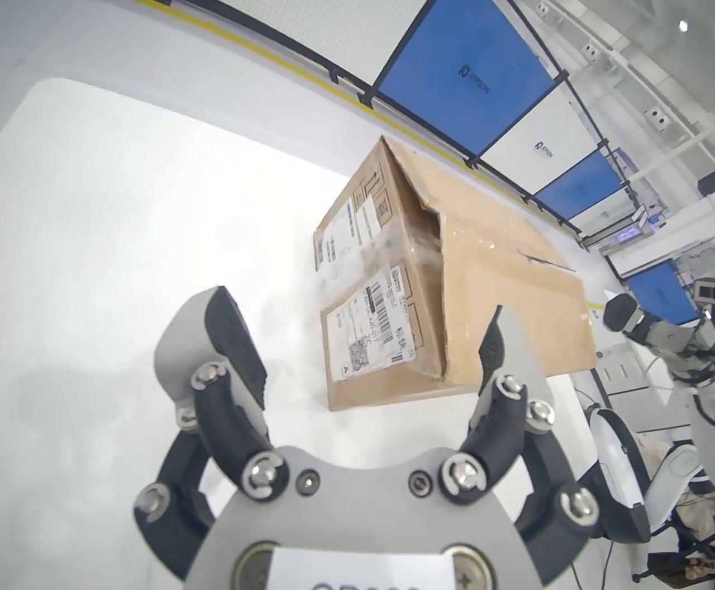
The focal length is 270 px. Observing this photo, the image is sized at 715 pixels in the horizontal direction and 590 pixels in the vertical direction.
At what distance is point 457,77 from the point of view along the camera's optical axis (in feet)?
7.236

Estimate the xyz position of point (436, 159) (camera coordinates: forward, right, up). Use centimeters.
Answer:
(263.6, 74.0, 135.9)

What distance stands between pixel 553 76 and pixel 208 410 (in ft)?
11.738

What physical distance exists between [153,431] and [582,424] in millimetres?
813

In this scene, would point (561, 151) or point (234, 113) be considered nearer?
point (234, 113)

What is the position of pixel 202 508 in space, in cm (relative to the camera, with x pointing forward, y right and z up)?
(6.9, -4.4, -5.9)

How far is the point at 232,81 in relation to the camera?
1.450 metres

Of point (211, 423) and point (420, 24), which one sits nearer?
point (211, 423)

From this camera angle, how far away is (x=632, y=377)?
228.4cm

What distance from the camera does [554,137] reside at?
117.89 inches

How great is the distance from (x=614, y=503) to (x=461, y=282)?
198.1 centimetres

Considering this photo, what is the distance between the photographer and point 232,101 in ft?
4.521

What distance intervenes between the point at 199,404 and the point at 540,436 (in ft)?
0.327

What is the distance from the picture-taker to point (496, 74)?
2.222 metres

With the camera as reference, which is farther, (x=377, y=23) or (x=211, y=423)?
(x=377, y=23)

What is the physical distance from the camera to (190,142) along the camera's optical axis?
327mm

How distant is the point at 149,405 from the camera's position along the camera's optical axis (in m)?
0.202

